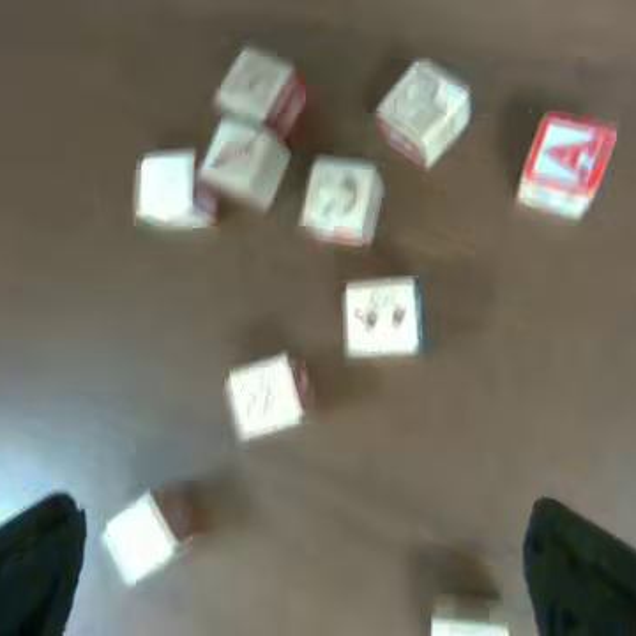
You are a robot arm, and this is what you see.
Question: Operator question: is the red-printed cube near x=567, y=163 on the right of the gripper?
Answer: Yes.

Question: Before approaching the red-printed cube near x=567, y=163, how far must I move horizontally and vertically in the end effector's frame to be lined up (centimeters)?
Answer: right by 11.3 and up by 2.9

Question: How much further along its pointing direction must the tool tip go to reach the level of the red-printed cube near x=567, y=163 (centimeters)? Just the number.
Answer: 17.8

